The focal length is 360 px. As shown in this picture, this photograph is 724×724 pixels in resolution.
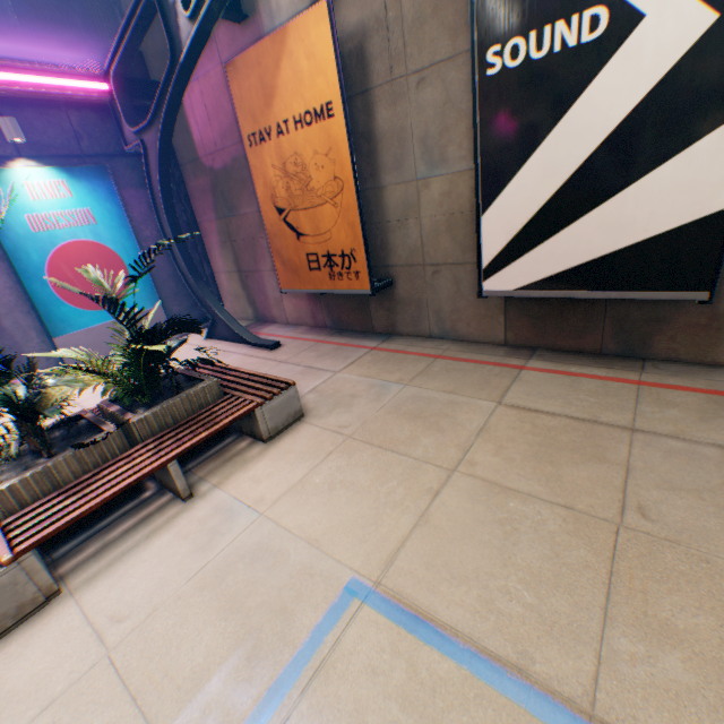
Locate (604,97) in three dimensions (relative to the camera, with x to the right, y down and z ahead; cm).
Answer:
(264, -287, 394)

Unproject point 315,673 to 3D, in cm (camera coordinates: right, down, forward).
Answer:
(-32, 210, 244)

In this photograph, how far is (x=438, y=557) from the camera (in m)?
3.07

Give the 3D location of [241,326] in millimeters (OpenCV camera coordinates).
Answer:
(-3089, -914, 9281)

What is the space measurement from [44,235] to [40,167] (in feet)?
4.71

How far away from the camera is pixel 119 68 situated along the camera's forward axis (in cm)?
763

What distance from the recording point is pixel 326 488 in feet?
13.3

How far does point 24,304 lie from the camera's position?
26.5 ft

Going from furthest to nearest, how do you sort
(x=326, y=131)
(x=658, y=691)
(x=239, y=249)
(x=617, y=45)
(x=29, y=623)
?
(x=239, y=249), (x=326, y=131), (x=617, y=45), (x=29, y=623), (x=658, y=691)

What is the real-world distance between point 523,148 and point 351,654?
556 cm

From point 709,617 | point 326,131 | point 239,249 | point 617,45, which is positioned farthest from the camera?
point 239,249

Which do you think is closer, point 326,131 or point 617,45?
point 617,45

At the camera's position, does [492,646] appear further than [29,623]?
No

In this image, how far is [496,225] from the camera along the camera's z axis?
5125 millimetres

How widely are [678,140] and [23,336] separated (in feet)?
38.9

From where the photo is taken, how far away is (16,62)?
7.52 metres

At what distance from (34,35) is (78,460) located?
9648 millimetres

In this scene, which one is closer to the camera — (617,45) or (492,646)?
(492,646)

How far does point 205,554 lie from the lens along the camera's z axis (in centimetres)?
348

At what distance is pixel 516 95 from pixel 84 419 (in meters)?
6.71

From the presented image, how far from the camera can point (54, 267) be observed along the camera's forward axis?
8297 mm

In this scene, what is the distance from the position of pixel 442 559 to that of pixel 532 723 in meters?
1.10

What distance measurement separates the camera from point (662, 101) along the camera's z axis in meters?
3.69
